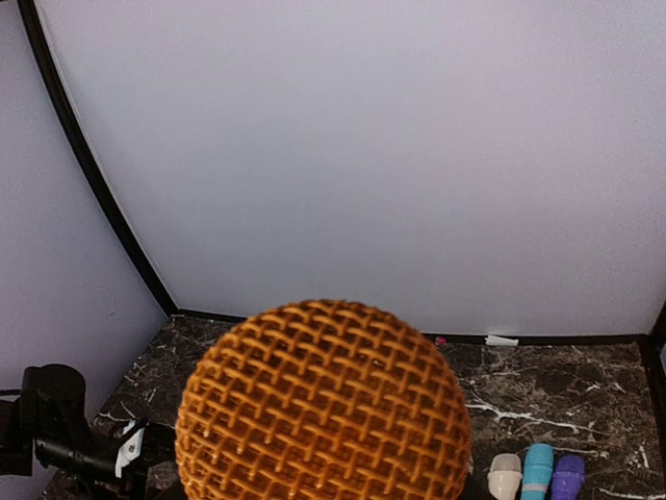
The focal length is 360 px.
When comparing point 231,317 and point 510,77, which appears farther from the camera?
point 231,317

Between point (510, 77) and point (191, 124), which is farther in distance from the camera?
point (191, 124)

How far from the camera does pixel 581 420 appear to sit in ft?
1.35

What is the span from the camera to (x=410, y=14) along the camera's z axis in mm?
366

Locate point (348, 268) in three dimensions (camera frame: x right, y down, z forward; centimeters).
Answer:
(4.5, 3.1, 65.0)

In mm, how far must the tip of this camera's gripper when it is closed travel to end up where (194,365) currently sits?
741

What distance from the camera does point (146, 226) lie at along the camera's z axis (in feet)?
2.61

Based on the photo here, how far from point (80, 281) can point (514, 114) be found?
3.013ft

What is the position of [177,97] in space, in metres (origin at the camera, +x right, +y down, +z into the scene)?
(-0.255, -0.268, 0.550)

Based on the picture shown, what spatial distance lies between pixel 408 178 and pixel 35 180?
76.4 centimetres

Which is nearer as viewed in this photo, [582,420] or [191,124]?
[582,420]

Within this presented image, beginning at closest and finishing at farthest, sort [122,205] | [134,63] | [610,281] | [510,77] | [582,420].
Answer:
[510,77] → [582,420] → [610,281] → [134,63] → [122,205]

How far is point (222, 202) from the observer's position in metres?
0.66

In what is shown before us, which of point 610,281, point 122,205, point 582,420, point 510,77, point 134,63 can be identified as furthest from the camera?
point 122,205

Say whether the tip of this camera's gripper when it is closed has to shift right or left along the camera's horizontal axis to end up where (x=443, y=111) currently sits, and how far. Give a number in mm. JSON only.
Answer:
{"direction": "right", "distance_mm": 159}

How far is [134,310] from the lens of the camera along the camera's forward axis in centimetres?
86.0

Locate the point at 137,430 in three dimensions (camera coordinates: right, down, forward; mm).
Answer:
(-175, 169, 276)

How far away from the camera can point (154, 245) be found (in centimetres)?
82.6

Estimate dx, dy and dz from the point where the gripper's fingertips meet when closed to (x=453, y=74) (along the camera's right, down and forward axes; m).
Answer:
(0.164, -0.276, 0.301)

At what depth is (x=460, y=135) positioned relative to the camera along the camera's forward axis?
0.44m

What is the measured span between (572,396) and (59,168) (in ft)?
3.68

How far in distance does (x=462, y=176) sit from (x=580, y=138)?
0.594ft

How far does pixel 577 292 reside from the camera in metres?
0.50

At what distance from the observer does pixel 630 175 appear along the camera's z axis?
1.202ft

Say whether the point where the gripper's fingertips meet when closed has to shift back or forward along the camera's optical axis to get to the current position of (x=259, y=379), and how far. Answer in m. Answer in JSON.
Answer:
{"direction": "back", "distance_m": 0.022}

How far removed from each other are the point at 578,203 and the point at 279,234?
1.675 feet

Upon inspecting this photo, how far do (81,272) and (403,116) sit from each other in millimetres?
770
